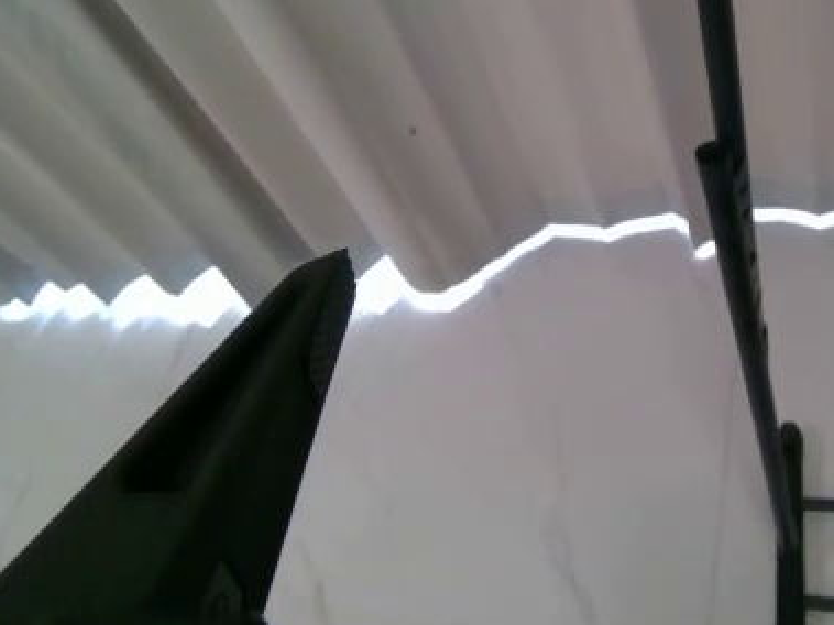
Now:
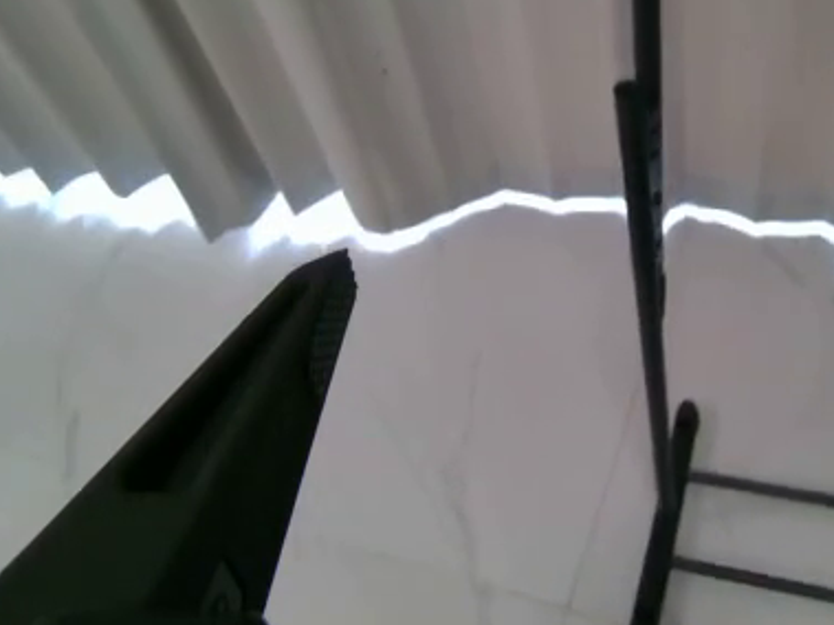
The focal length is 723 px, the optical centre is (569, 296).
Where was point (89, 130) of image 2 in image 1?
[132, 237]
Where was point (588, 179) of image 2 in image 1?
[636, 200]
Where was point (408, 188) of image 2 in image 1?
[454, 241]
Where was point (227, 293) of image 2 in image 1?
hidden
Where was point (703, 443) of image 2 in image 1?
[811, 468]
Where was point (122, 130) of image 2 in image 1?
[163, 233]
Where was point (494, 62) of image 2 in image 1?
[522, 102]
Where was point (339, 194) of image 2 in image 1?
[386, 260]
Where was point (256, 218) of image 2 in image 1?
hidden
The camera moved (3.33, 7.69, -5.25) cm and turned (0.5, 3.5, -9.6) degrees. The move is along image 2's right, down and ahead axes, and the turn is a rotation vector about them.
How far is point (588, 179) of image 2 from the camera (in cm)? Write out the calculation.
Same point in image 1: (636, 200)
Lens distortion: small
Corrected for the turn = (636, 200) rotated by (-0.5, -3.5, 9.6) degrees = (606, 216)
Parallax in y = 216 − 179 = 37 px
Pixels from centre = 216 − 296 = -80 px
Depth = (focal length × move down − pixels from centre × move ahead) / parallax = (723 × 7.69 − (-80) × (-5.25)) / 37 = (5559.87 − 420) / 37 = 5139.87 / 37 = 138.9 cm
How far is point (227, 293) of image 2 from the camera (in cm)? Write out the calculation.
Same point in image 1: hidden, so can't triangulate
Depth by eye ≈ 144.0 cm
